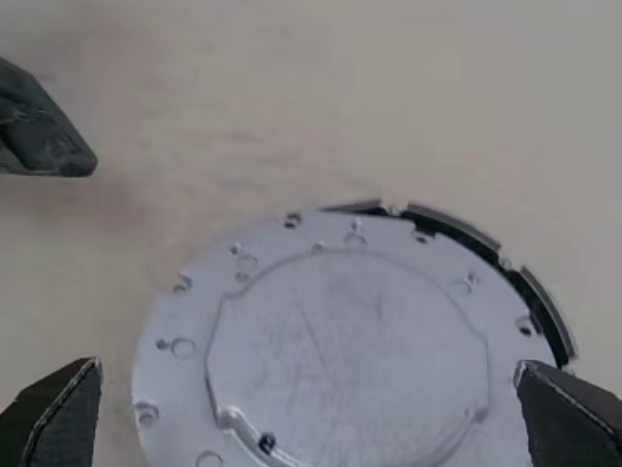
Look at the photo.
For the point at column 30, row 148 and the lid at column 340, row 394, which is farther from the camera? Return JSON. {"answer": "point at column 30, row 148"}
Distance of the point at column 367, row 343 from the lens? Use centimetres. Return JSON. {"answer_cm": 12.6}
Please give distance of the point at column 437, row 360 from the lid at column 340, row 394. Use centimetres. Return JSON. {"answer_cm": 2.0}
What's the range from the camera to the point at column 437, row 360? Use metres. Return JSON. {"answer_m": 0.126}
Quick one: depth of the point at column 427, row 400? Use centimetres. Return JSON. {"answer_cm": 12.0}
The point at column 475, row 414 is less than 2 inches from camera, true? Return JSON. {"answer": false}
